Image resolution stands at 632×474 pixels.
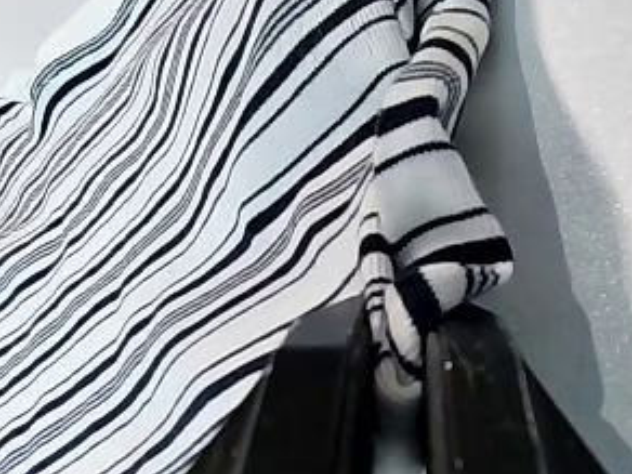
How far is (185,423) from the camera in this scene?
0.495 feet

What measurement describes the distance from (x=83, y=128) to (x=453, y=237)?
209mm

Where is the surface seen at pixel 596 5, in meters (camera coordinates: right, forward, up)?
(0.050, 0.115, 0.042)

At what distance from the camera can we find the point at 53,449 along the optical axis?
7.79 inches

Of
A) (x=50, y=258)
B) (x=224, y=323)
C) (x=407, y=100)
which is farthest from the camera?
(x=50, y=258)

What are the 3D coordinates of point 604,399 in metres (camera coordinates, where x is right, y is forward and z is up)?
(0.041, 0.088, -0.023)

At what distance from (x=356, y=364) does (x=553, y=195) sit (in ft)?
0.176

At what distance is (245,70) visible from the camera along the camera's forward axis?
172 mm

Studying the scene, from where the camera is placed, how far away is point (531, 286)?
0.343ft

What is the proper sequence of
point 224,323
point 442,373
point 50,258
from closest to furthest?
point 442,373, point 224,323, point 50,258

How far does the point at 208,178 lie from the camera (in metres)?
0.175

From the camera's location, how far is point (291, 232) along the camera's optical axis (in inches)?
5.53

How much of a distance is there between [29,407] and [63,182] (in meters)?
0.085

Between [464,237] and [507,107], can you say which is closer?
[464,237]

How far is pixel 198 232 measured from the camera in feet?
0.566

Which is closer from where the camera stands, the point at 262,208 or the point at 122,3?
the point at 262,208

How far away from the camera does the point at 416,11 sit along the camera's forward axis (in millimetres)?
132

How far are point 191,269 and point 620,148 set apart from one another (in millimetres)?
108

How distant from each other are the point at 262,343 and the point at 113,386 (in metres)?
0.067

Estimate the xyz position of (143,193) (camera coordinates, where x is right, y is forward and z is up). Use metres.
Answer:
(-0.050, 0.209, 0.012)

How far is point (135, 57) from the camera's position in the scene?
0.244 metres

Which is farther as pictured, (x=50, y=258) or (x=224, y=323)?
(x=50, y=258)

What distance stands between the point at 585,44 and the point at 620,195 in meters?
0.032
